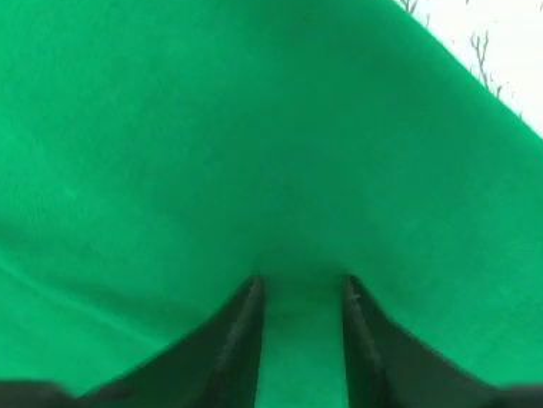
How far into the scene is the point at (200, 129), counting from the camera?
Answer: roughly 5.3 inches
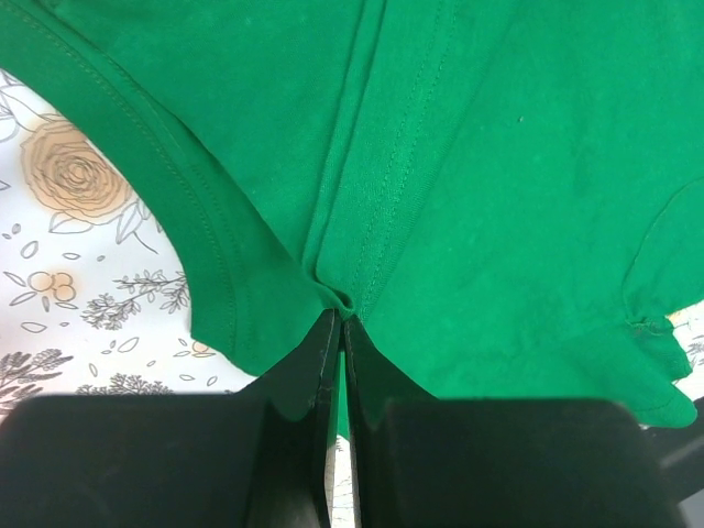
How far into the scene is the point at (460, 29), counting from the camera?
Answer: roughly 6.6 inches
